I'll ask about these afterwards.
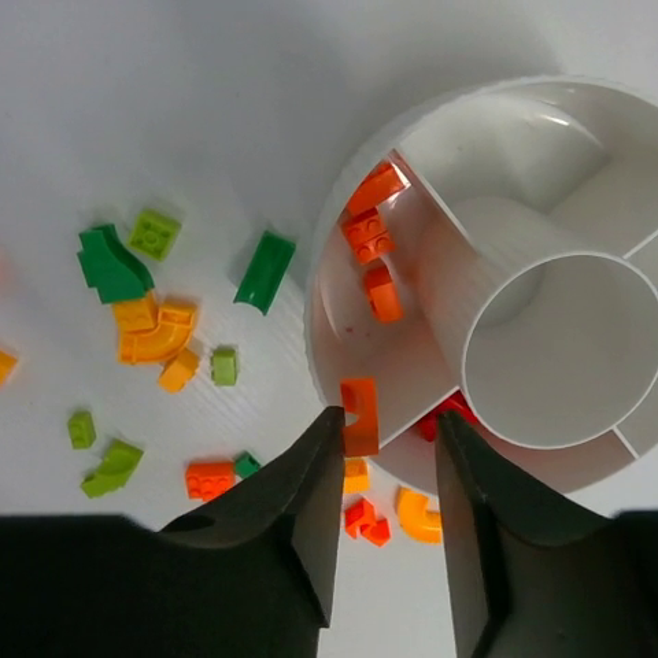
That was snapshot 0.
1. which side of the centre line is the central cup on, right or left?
Right.
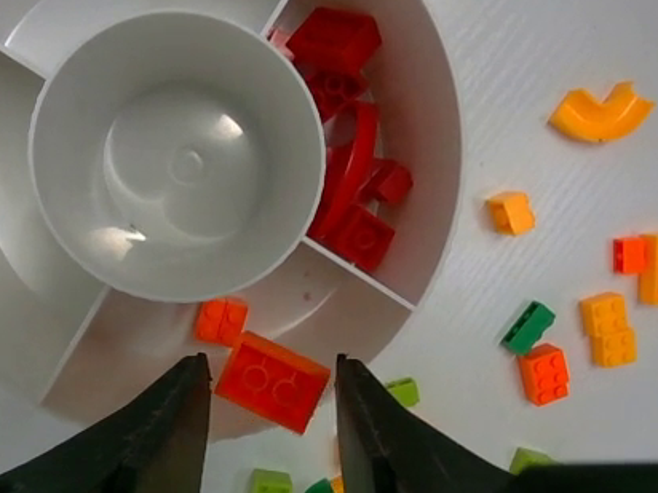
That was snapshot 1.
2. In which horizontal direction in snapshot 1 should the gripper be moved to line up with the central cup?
Left.
